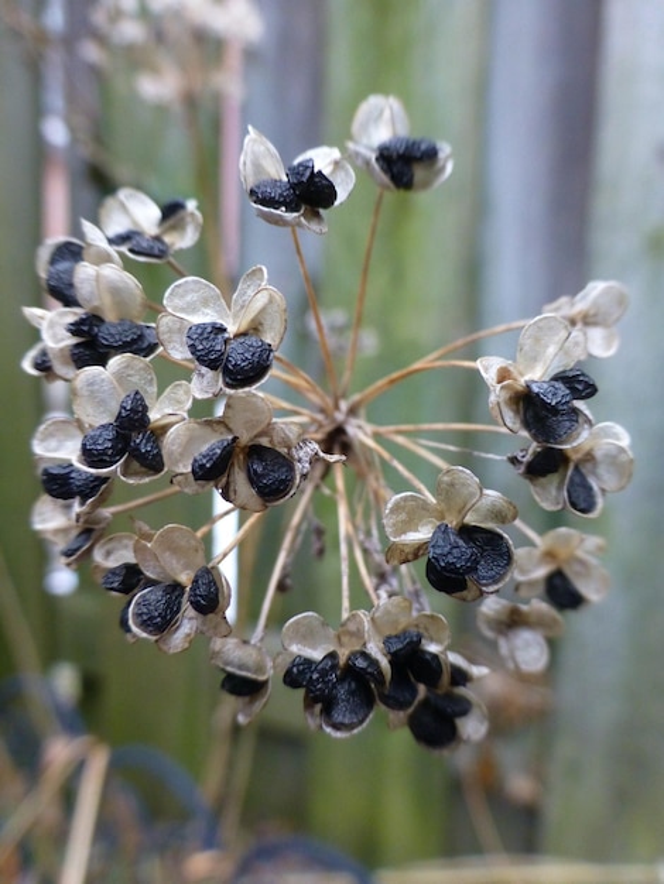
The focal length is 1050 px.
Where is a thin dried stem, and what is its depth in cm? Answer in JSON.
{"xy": [362, 295], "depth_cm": 7.3}
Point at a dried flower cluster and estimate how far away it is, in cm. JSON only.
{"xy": [312, 456], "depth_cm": 5.9}
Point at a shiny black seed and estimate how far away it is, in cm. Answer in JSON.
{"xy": [71, 482], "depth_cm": 6.4}
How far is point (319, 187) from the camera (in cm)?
6.3
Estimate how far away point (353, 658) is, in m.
0.061
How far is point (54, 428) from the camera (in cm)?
6.8
